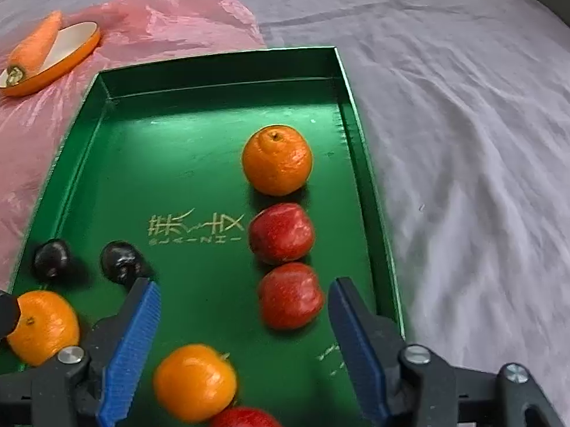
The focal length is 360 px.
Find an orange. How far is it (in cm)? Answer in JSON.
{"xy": [194, 383], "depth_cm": 13.9}
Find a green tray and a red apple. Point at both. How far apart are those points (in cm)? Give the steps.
Green tray: pixel (145, 170), depth ≈ 25.9 cm
Red apple: pixel (291, 296), depth ≈ 16.2 cm
Offset across the image ≈ 11.5 cm
Depth offset = 25.9 - 16.2 = 9.7 cm
Straight-line distance = √(offset across the image² + depth offset²) = √(11.5² + 9.7²) = 15.0 cm
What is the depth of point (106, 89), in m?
0.311
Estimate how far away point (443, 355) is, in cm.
14.8
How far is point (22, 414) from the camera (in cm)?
6.1
